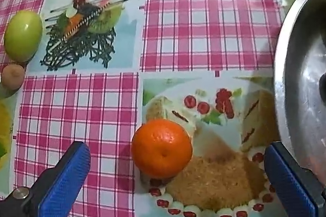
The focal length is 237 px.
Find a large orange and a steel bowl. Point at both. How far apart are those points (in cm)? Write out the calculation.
Large orange: at (161, 148), depth ~ 13.7 cm
Steel bowl: at (288, 46), depth ~ 15.0 cm
Gap across the image ~ 10.8 cm
Depth gap = 15.0 - 13.7 = 1.3 cm
Straight-line distance = sqrt(gap across the image**2 + depth gap**2) = sqrt(10.8**2 + 1.3**2) = 10.9 cm
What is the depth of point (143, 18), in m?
0.20
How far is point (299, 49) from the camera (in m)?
0.17
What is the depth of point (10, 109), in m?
0.19
